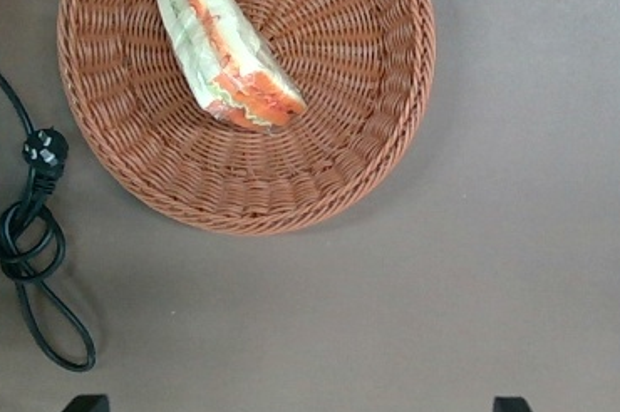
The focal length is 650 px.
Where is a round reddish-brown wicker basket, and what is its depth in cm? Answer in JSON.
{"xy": [351, 109], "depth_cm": 54.6}
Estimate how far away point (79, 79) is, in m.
0.510
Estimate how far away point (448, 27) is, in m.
0.545
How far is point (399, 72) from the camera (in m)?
0.517
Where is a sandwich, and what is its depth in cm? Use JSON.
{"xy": [230, 44], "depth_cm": 44.4}
